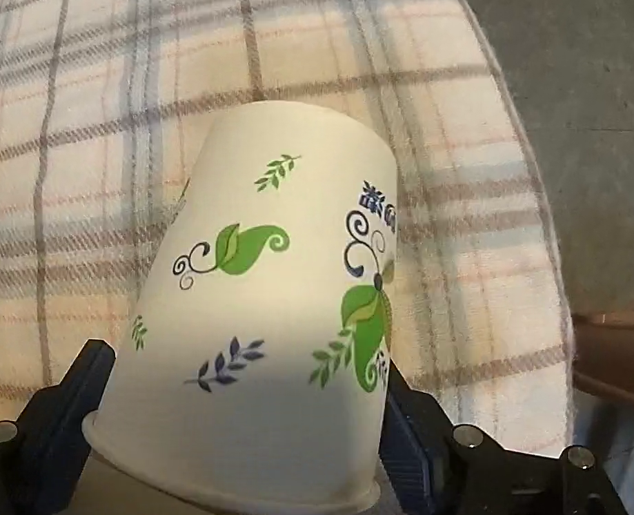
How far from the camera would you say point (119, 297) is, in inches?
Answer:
I'd say 5.3 inches.
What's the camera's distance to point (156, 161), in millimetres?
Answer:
143 millimetres from the camera.
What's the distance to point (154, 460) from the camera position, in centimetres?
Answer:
The depth is 6.9 centimetres.
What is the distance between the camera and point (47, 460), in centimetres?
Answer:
It's roughly 6.3 centimetres from the lens.
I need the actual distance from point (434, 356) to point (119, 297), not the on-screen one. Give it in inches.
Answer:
Straight line: 4.2 inches.
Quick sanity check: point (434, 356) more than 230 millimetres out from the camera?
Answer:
no
